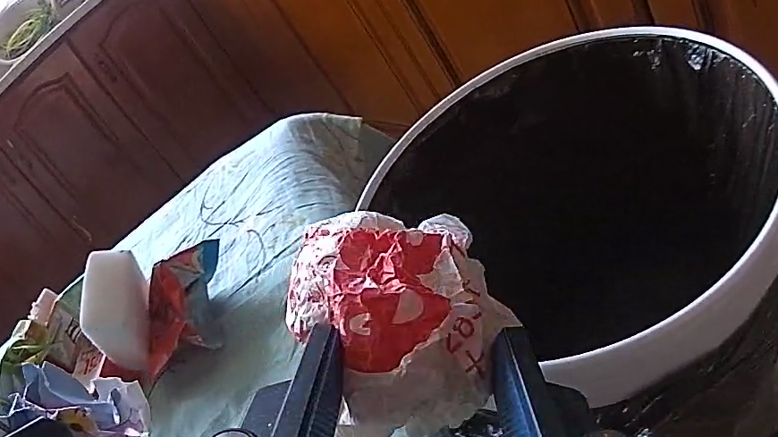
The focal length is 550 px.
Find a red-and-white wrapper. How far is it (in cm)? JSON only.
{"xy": [413, 312], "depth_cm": 11.8}
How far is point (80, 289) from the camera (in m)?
0.334
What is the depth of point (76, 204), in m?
1.379
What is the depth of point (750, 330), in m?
0.149
